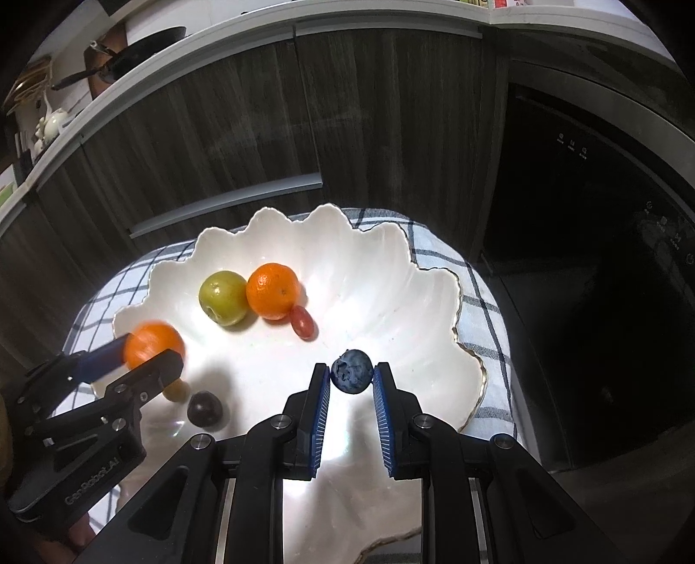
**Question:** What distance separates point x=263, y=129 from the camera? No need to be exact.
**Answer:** ~46 centimetres

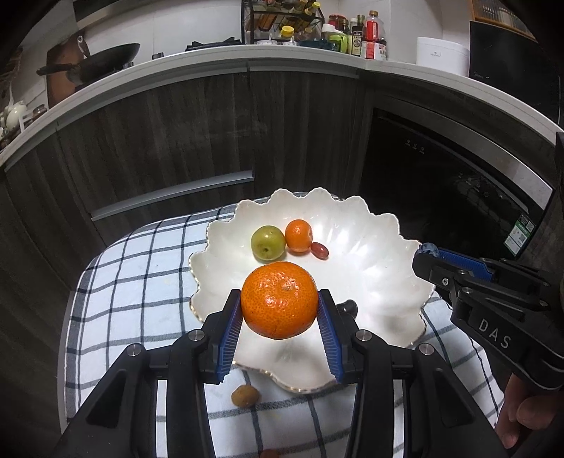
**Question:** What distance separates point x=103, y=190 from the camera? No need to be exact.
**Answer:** ~49 centimetres

